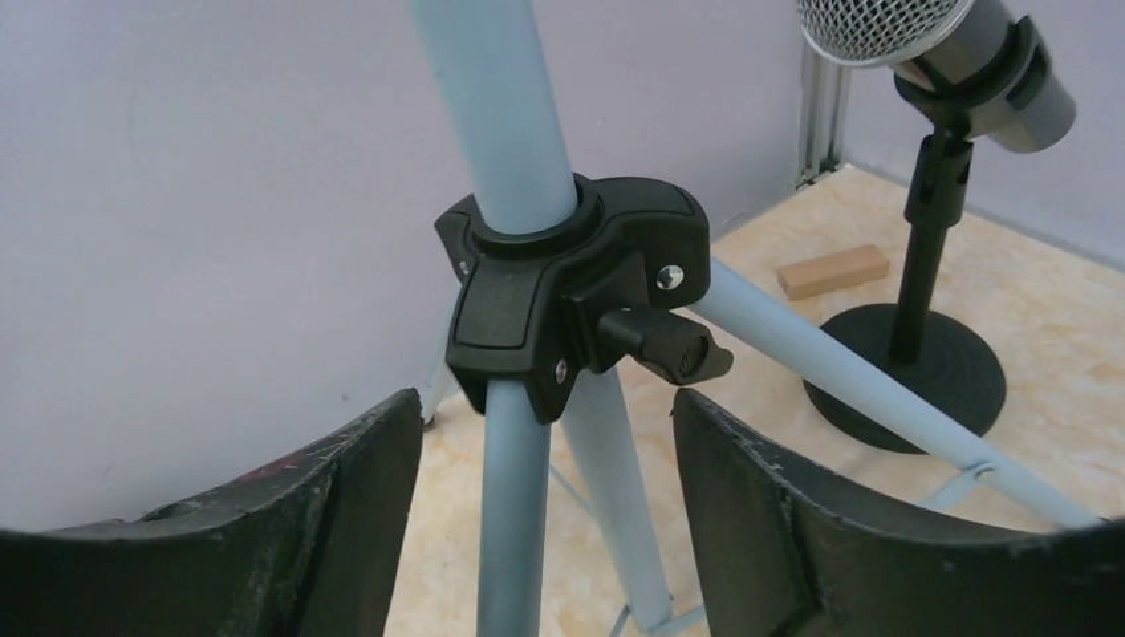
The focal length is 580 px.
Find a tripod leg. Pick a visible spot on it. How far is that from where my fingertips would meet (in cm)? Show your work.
Where the fingertips would meet: at (547, 401), depth ~ 14.9 cm
Tripod leg: at (515, 531), depth ~ 10.8 cm
Forward = object depth - fingertip depth = 10.8 - 14.9 = -4.1 cm
Right of the fingertips ~ -0.5 cm
Down from the fingertips ~ 1.9 cm
Straight-line distance = sqrt(forward**2 + right**2 + down**2) = sqrt((-4.1)**2 + (-0.5)**2 + 1.9**2) = 4.5 cm
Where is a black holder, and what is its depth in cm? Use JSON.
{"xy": [916, 372], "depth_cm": 34.8}
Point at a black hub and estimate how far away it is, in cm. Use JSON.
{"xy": [531, 305], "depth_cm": 10.1}
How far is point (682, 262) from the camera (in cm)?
11.6
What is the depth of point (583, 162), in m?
0.458
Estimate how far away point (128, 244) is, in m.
0.327
